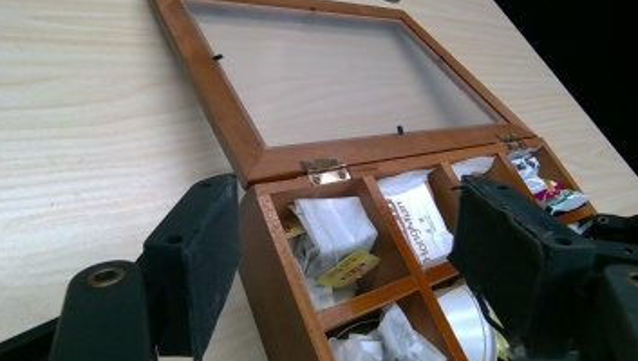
Between the box at (282,266) and the spot at pixel (420,0), what's the distance in millimeters?
438 mm.
I'm wondering how far the spot at pixel (467,342) is from the spot at pixel (447,132). Use millimeters.
140 mm.
Estimate the camera's range to the box at (282,266). Use millimeters.
163 mm.
How much distance separates the camera from the spot at pixel (420,0) in millimeters?
488 mm.
From the camera, how far is the spot at pixel (132,248) in millimeters?
189 mm.
What is the distance between the camera and the spot at pixel (447,132) in millimeters?
273 mm.
Ranking the spot at pixel (553,125) and the spot at pixel (376,295) by distance from the camera, which comes out farther?
The spot at pixel (553,125).
